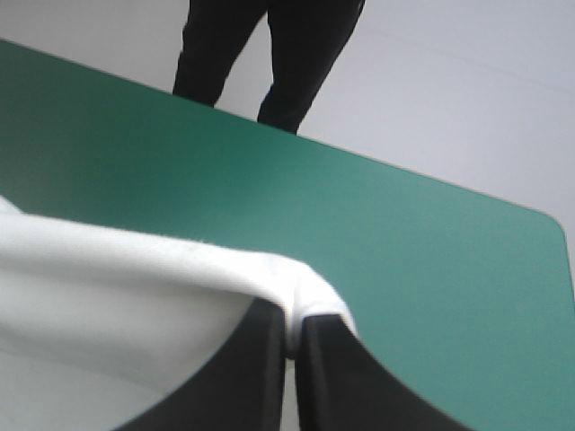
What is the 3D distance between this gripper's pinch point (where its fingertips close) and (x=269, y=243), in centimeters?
44.1

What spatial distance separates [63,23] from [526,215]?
1.890 meters

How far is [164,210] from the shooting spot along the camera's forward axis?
560 mm

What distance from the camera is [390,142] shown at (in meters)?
1.696

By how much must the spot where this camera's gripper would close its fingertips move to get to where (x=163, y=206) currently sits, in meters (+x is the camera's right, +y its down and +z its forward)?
(-0.158, -0.016, 0.441)

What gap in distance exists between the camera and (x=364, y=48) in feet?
6.589

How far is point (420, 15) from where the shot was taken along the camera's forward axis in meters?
2.248

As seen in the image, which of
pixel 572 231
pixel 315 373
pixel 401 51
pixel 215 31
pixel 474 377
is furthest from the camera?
pixel 401 51

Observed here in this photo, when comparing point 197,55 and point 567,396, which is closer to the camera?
point 567,396

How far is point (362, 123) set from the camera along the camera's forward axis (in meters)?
1.729

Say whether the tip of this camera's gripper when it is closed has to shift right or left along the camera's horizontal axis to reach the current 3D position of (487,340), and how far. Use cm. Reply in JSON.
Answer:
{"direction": "right", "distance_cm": 24.0}

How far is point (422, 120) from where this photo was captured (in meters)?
1.798

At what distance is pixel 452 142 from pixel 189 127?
4.502 feet

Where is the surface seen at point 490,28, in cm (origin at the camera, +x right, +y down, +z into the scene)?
(104.5, -85.2, 229.9)

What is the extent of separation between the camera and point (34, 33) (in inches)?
70.30

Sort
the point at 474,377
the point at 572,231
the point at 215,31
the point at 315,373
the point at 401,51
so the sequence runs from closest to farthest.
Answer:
the point at 315,373 < the point at 474,377 < the point at 215,31 < the point at 572,231 < the point at 401,51

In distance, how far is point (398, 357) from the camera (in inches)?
20.01

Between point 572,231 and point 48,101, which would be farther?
point 572,231

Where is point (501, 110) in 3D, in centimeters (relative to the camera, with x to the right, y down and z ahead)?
(92.7, -35.9, 192.8)

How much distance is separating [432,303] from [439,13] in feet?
6.973

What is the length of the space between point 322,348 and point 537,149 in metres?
2.027

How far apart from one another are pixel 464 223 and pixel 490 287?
9.7cm

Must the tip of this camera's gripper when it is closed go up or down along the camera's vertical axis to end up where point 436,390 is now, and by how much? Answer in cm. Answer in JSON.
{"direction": "down", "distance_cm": 18.4}

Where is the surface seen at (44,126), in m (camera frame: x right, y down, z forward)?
(-0.323, -0.091, 0.599)

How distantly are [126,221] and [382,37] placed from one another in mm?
1838

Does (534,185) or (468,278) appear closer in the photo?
(468,278)

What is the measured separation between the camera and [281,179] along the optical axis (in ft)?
2.043
